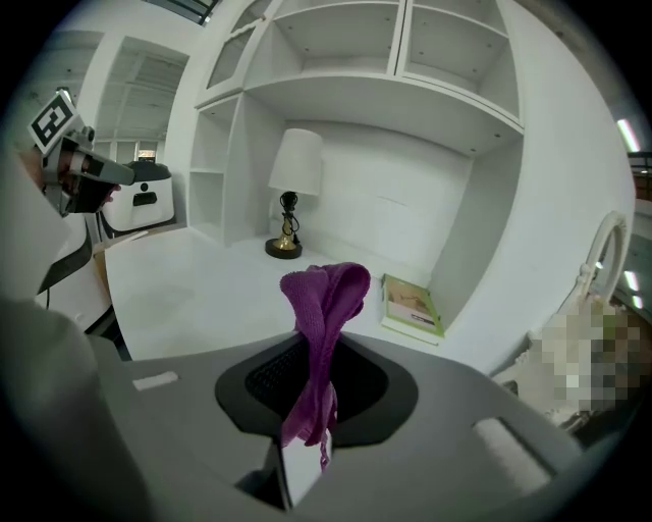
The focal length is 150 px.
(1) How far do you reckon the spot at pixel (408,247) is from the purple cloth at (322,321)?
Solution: 50.3 centimetres.
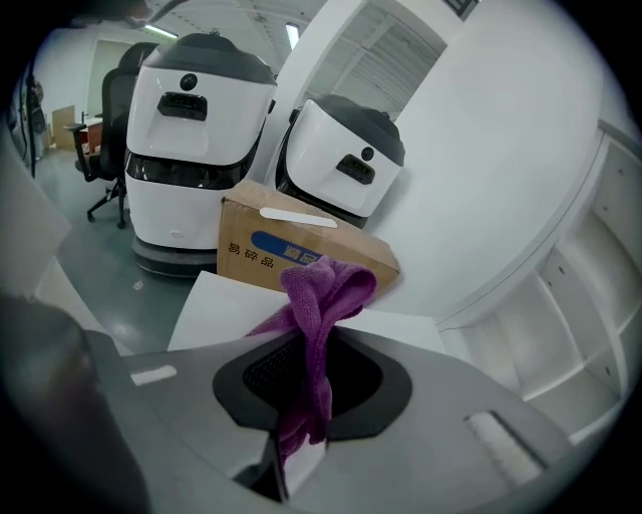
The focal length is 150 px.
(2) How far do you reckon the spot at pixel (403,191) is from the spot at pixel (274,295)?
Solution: 86.1 centimetres.
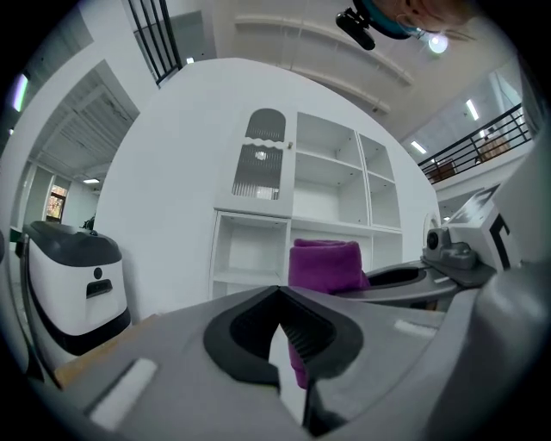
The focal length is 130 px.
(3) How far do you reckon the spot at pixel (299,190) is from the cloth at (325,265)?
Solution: 72.2 centimetres.
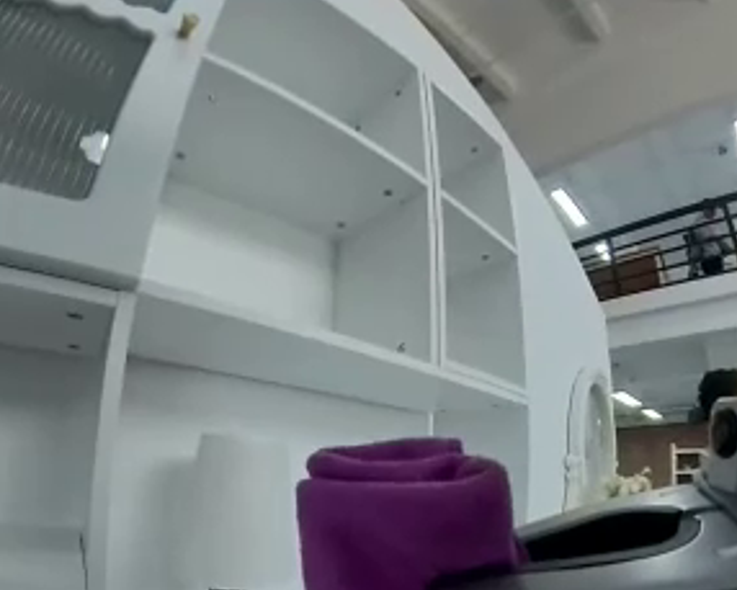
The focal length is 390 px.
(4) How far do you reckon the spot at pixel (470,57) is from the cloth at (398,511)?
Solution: 553.2 centimetres.
